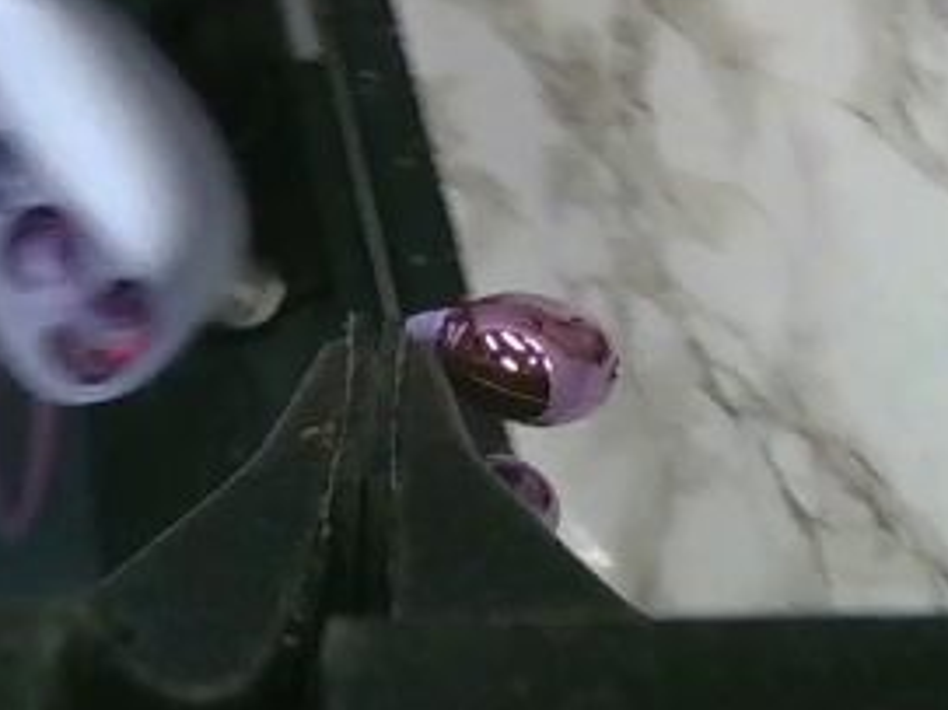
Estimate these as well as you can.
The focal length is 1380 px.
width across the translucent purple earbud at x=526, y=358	1.3 centimetres
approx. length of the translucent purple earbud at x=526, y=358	1.9 centimetres
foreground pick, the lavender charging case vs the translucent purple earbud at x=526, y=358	the translucent purple earbud
